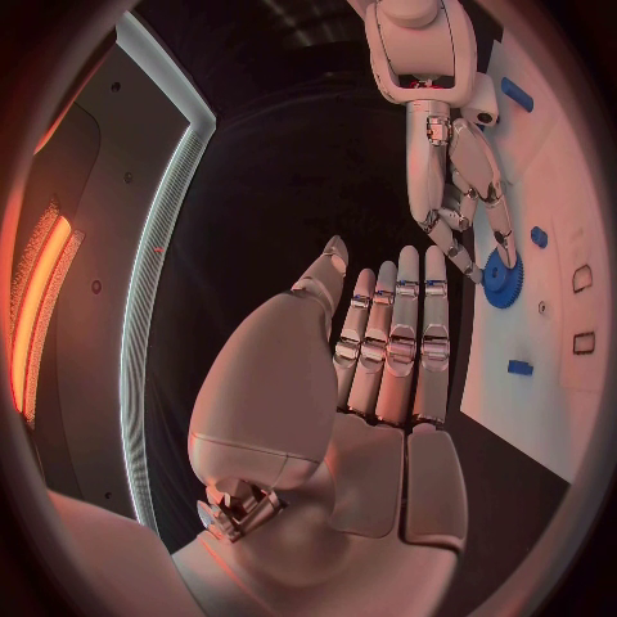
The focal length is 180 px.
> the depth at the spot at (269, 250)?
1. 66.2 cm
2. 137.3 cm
1
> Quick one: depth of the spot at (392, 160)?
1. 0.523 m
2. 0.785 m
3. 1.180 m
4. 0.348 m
1
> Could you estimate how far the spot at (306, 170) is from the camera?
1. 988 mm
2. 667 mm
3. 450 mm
2
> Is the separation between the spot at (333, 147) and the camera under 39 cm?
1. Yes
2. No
2
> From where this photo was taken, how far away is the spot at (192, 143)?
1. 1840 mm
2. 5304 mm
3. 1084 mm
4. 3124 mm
3
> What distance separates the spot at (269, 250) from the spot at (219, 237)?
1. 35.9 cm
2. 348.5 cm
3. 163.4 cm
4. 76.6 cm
1
